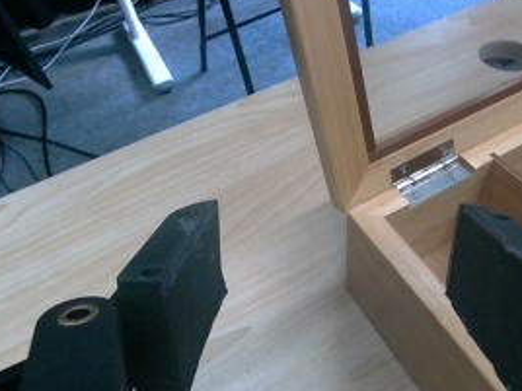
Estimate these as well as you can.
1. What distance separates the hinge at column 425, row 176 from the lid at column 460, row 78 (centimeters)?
About 5.8 centimeters
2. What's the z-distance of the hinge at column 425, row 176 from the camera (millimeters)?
About 204 millimeters
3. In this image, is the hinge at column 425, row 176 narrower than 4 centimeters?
Yes
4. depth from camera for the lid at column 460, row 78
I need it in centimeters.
About 21.7 centimeters
